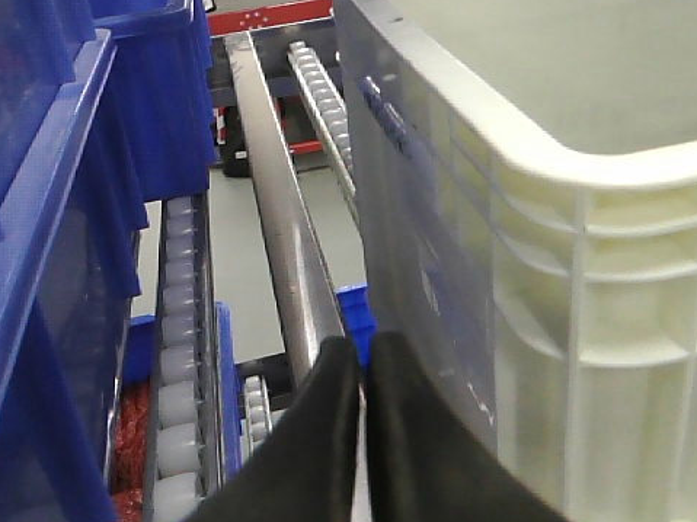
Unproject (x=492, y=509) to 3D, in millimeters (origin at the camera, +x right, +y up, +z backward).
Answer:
(14, -24, -72)

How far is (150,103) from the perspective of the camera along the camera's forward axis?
0.612 meters

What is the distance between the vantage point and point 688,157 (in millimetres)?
163

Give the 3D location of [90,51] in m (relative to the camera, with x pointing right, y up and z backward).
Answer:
(-0.182, 0.148, -0.501)

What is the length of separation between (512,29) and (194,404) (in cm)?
29.2

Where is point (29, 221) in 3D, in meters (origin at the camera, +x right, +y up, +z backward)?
(-0.126, 0.016, -0.287)

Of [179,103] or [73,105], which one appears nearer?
[73,105]

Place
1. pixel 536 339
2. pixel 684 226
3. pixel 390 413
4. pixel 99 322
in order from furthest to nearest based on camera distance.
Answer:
pixel 99 322
pixel 536 339
pixel 684 226
pixel 390 413

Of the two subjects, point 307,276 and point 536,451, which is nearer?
point 536,451

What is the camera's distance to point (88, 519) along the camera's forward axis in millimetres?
350

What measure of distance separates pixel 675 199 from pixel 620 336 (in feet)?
0.126

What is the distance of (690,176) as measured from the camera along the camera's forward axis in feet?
0.520

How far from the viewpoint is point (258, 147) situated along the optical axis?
0.702m

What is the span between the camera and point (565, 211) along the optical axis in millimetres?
164

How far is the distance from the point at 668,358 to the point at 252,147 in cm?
56.9

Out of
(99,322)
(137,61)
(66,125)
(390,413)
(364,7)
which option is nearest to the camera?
(390,413)

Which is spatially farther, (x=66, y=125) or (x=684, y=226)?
(x=66, y=125)

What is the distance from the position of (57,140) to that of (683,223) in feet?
0.999

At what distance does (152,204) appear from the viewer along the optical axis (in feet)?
2.271

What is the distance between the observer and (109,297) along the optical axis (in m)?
0.479

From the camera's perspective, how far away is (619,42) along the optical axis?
420mm

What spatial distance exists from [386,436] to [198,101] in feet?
1.923

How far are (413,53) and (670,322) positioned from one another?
0.116 metres
